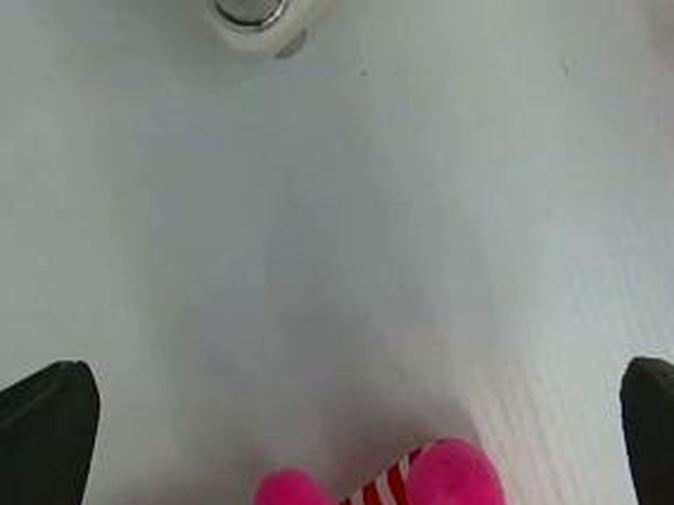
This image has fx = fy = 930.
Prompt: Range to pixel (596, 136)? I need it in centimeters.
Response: 39.6 centimeters

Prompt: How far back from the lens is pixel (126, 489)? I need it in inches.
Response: 16.3 inches

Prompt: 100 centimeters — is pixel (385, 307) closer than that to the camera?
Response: yes

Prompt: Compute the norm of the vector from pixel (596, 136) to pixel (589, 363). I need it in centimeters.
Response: 9.8 centimeters

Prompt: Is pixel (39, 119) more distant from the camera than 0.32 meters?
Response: yes

